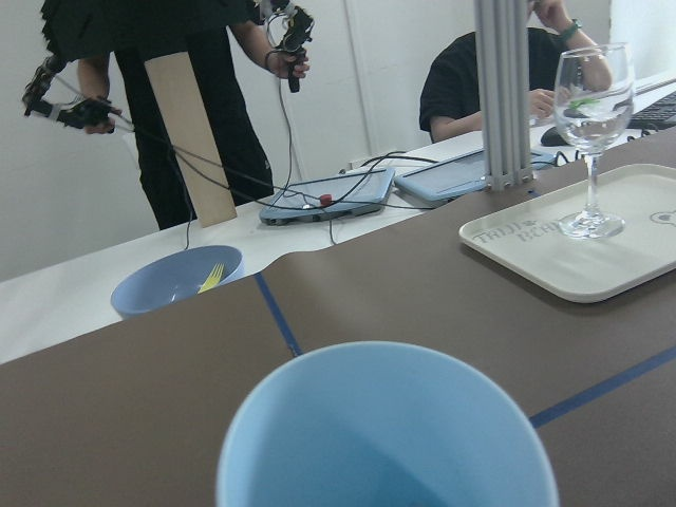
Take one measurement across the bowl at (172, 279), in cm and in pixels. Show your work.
Real size ~ 19.5 cm
Edge pixels: (111, 300), (240, 254)
Apparent size = sqrt((240 - 111)**2 + (300 - 254)**2) = 137 px
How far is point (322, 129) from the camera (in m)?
2.592
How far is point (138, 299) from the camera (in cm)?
74.6
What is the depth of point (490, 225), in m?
0.625
